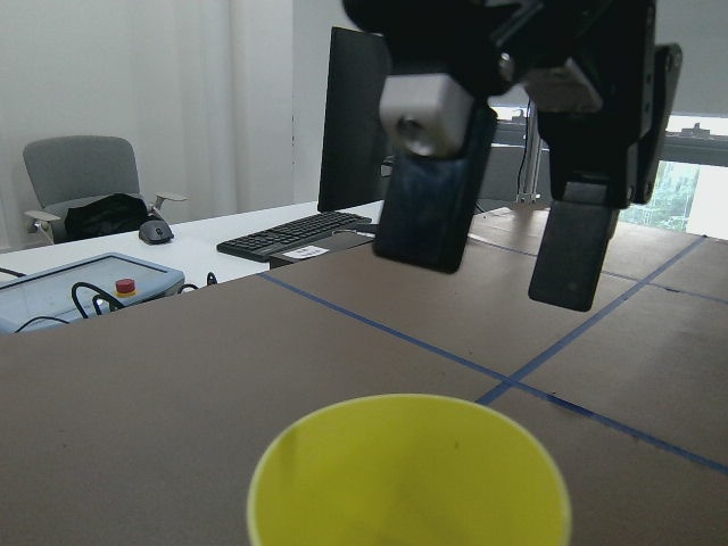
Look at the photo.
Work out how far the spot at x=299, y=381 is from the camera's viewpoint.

about 48.5cm

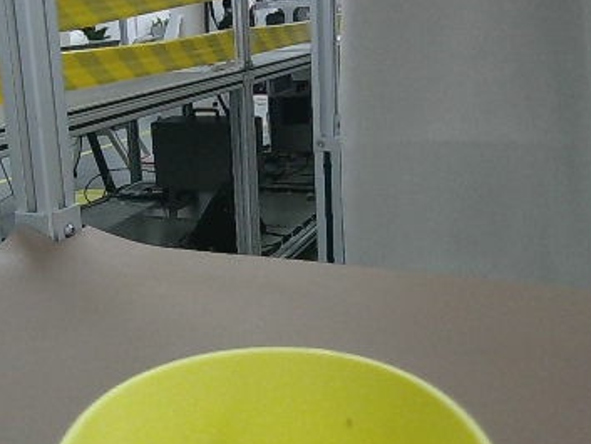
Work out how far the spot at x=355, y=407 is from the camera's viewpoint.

about 15.5cm

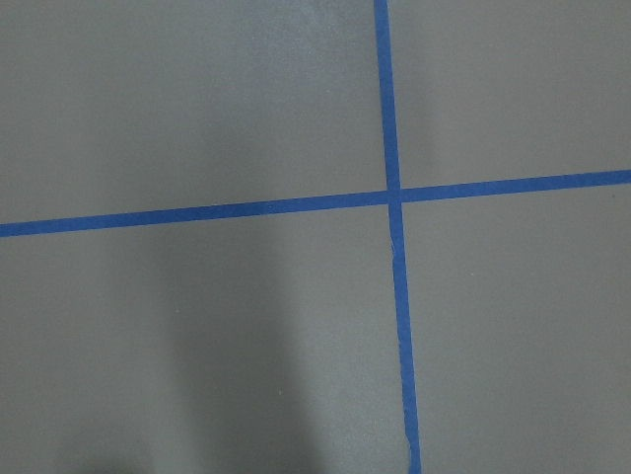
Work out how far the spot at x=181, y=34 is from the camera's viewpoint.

about 33.8cm

